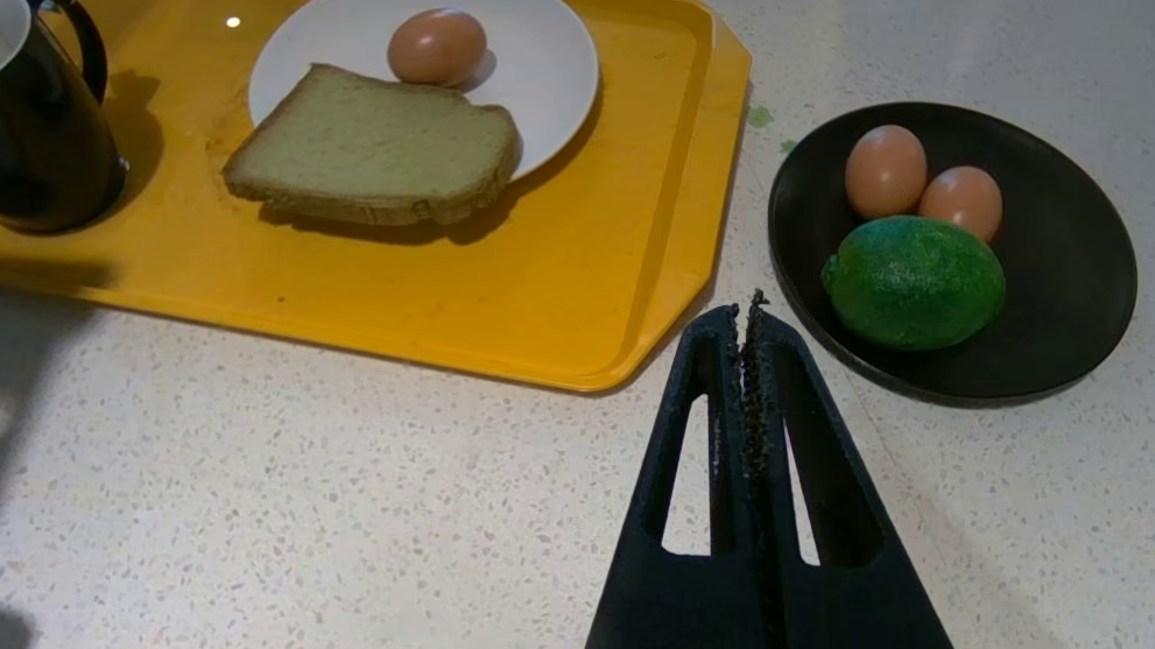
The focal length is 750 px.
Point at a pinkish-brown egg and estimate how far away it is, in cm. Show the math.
Pixel: (960, 198)
Edges: (929, 183), (1002, 214)
Span in pixels = √((1002 - 929)² + (214 - 183)²) = 79 px
True span ≈ 4.0 cm
Distance = focal length · true span / span in pixels = 750 · 4.0 / 79 = 38.0 cm
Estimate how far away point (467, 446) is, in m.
0.358
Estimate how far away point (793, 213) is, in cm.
41.4
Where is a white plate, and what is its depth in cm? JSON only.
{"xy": [541, 82], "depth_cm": 45.2}
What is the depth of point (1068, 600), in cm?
33.8
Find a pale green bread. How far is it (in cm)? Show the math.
Pixel: (375, 152)
Edges: (256, 128), (509, 179)
Span in pixels = √((509 - 256)² + (179 - 128)²) = 258 px
True span ≈ 13.8 cm
Distance = focal length · true span / span in pixels = 750 · 13.8 / 258 = 40.1 cm
